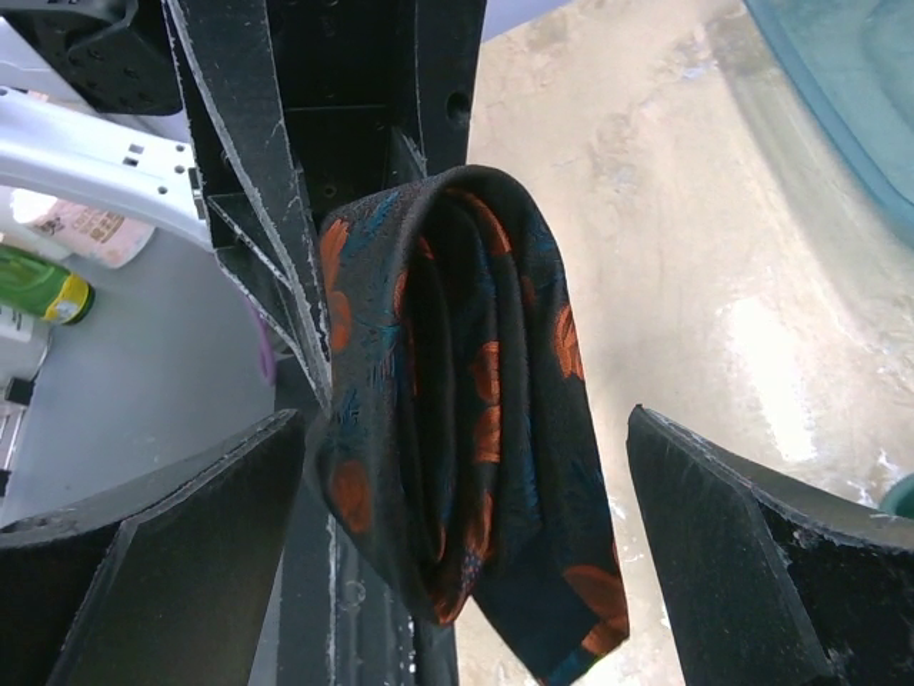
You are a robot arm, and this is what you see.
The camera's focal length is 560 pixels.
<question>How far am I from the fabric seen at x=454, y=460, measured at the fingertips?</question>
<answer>22 millimeters</answer>
